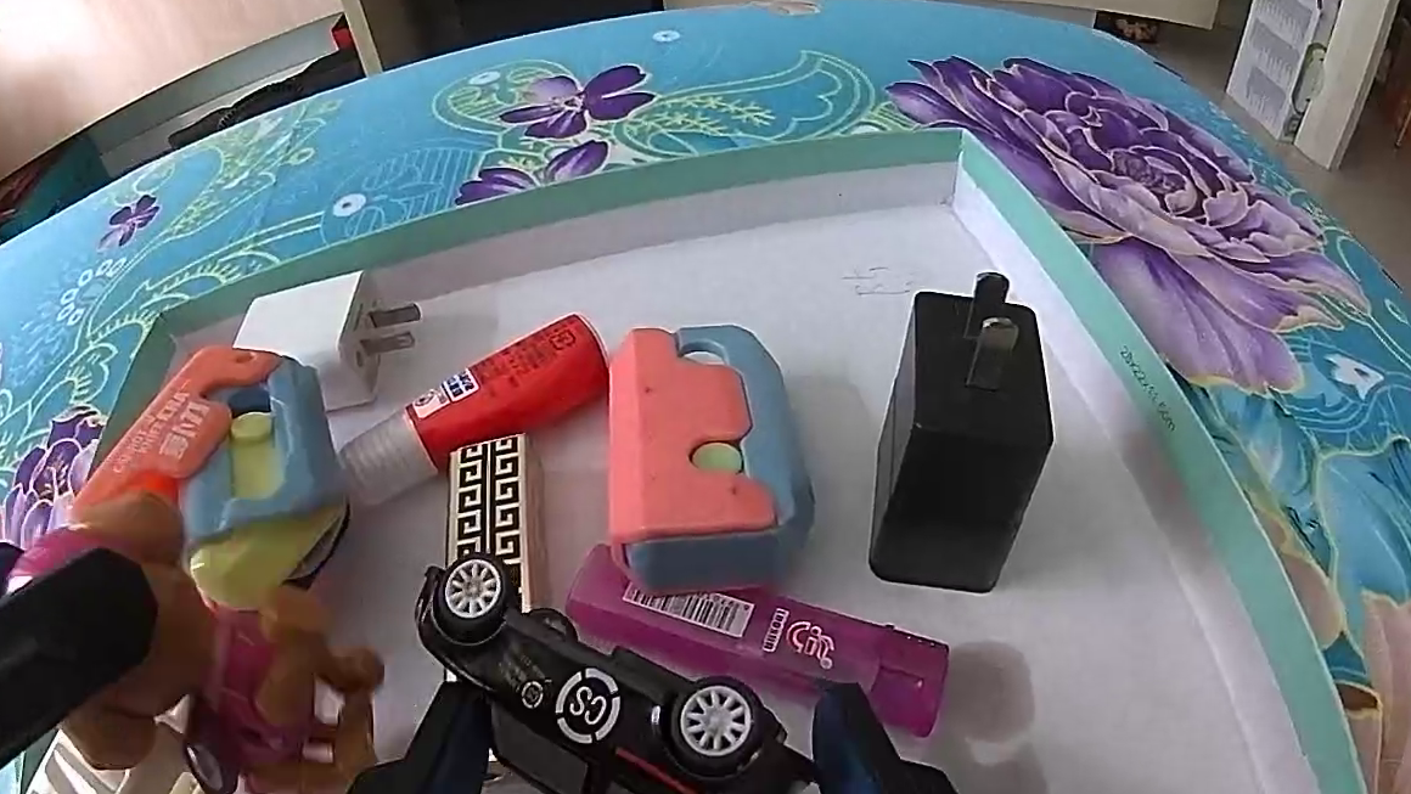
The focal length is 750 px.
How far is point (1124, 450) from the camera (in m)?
0.165
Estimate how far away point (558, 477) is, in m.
0.187
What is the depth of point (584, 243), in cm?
23.0
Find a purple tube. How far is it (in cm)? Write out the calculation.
Pixel: (770, 641)
Edges: (570, 588), (943, 692)
Size in pixels = √((943 - 570)² + (692 - 588)²) = 387 px
Physical size ≈ 8.0 cm
Distance = focal length × physical size / size in pixels = 750 × 8.0 / 387 = 15.5 cm
